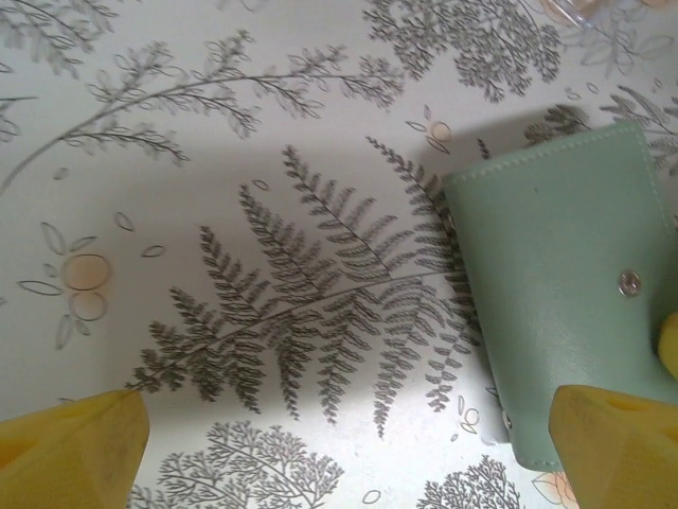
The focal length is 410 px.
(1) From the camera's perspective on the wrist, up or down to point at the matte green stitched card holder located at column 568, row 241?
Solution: Aiming the end effector at the matte green stitched card holder requires, in the camera image, a move up.
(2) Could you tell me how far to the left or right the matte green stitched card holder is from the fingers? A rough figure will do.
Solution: The left/right displacement of the matte green stitched card holder relative to the tool tip is 0.07 meters right.
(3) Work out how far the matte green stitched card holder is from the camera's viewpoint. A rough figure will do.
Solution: The matte green stitched card holder lies at roughly 0.13 meters from the camera.
